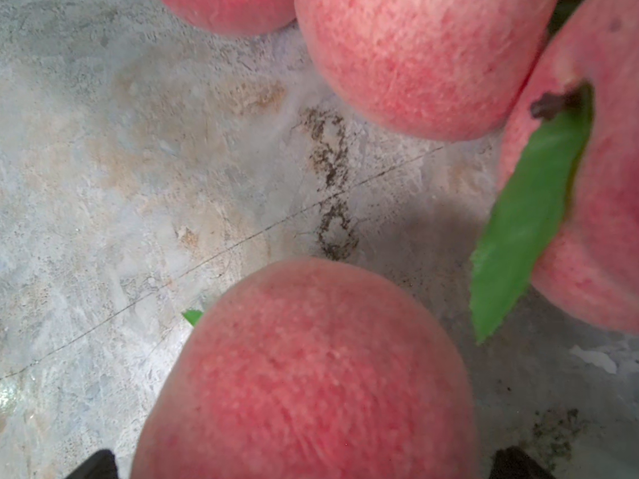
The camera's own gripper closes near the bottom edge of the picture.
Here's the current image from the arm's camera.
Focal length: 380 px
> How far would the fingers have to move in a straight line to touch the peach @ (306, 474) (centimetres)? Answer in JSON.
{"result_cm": 3.4}
